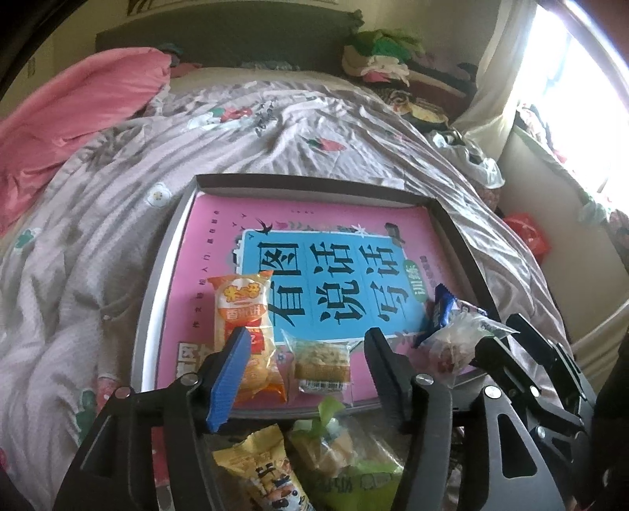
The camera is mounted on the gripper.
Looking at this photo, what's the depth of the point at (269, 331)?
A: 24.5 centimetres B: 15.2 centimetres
B
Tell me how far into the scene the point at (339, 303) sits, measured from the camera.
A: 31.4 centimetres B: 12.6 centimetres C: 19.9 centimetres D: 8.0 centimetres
C
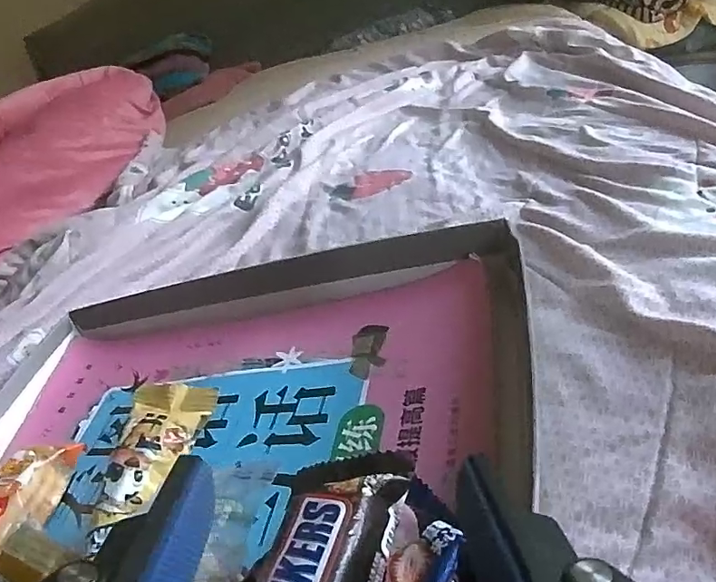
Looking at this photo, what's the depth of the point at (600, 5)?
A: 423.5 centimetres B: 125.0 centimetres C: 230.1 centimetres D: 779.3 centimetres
B
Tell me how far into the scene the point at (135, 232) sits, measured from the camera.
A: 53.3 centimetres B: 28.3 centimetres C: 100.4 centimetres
A
